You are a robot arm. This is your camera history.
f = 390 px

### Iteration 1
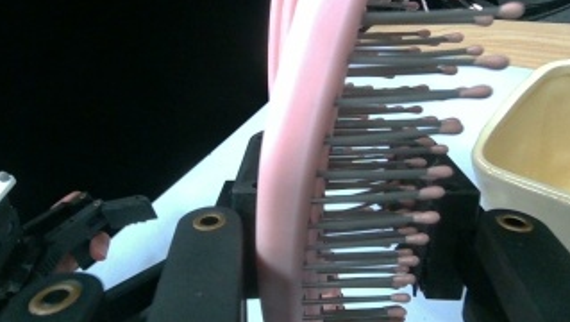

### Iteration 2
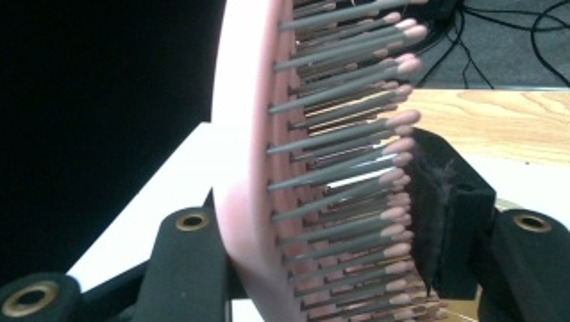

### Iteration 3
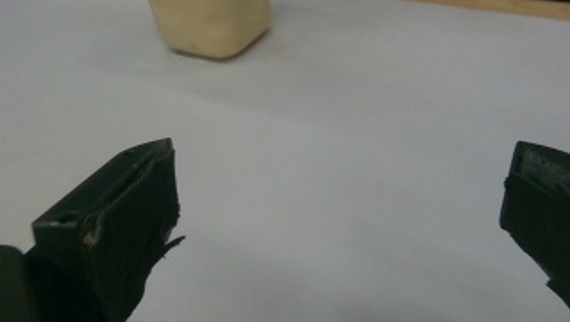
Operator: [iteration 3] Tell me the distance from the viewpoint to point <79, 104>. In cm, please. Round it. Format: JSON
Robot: {"value_cm": 30}
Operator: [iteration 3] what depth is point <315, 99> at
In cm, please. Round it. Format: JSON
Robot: {"value_cm": 28}
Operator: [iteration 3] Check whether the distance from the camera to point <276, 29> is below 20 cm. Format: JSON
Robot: {"value": false}
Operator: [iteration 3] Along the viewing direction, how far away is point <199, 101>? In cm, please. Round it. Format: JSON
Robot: {"value_cm": 29}
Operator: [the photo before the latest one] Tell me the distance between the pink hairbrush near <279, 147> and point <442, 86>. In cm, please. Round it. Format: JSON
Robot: {"value_cm": 131}
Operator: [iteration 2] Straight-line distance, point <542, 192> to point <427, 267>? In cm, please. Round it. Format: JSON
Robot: {"value_cm": 21}
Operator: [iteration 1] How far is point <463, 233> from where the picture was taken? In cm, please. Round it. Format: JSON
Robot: {"value_cm": 7}
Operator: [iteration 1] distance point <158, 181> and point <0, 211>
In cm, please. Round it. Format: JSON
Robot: {"value_cm": 94}
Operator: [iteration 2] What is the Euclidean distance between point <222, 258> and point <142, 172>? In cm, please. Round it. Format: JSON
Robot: {"value_cm": 118}
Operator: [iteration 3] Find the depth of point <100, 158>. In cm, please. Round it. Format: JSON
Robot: {"value_cm": 25}
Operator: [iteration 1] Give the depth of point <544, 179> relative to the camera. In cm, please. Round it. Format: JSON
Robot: {"value_cm": 22}
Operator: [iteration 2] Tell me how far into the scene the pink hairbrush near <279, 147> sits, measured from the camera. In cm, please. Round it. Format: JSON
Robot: {"value_cm": 7}
